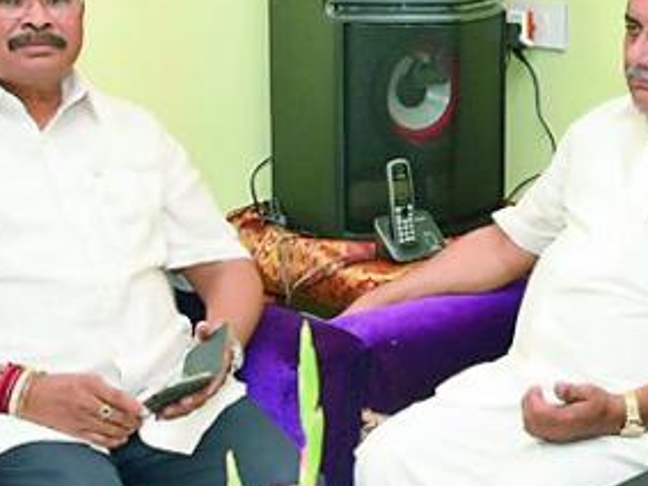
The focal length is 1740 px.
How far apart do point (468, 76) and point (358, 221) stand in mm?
367

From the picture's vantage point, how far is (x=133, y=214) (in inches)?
113

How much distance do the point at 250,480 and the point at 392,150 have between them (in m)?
0.98

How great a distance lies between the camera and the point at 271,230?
11.7 ft

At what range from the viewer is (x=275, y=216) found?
365 cm

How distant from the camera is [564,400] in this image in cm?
249

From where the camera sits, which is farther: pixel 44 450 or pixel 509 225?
pixel 509 225

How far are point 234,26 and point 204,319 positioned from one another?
93 cm

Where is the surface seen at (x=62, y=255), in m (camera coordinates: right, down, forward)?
(-0.40, 0.02, 2.75)

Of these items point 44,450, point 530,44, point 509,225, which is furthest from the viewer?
point 530,44

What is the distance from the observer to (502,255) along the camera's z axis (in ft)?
9.93

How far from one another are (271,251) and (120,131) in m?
0.67

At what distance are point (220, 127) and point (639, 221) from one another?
1.30m

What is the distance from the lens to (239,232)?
360 centimetres

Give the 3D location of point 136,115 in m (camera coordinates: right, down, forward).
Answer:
(-0.31, -0.21, 2.96)

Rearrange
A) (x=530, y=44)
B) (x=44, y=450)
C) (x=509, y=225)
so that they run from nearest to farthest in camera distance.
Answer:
(x=44, y=450), (x=509, y=225), (x=530, y=44)

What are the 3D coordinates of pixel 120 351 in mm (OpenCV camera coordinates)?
(-320, 172, 2769)

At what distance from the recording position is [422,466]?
261 centimetres

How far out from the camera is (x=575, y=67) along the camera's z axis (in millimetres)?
3625

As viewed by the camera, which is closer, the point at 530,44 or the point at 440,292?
the point at 440,292

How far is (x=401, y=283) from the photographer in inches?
119

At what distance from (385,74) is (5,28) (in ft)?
2.96
